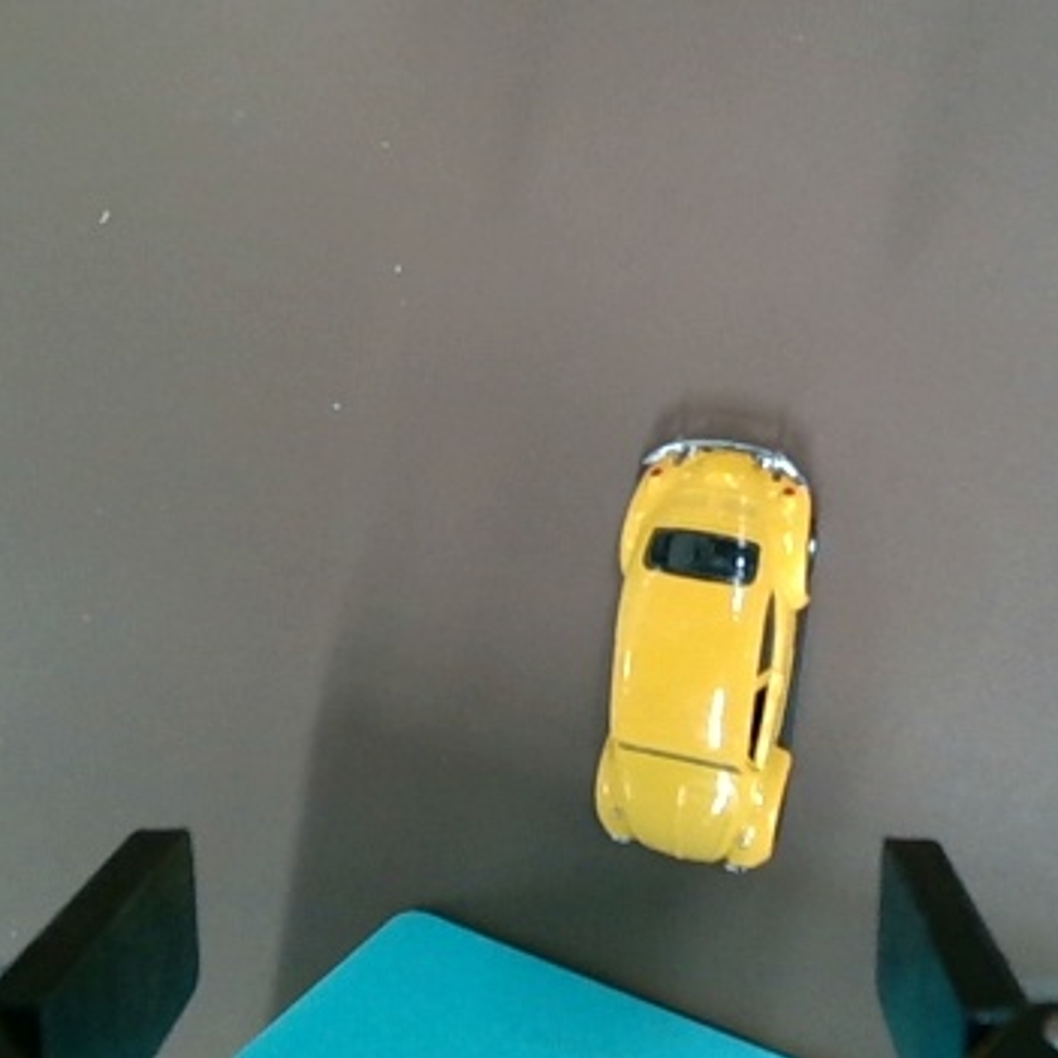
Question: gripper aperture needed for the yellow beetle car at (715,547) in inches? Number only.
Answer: 1.8

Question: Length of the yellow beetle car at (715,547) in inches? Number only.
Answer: 4.1

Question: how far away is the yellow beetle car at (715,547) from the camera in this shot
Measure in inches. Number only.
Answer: 10.6

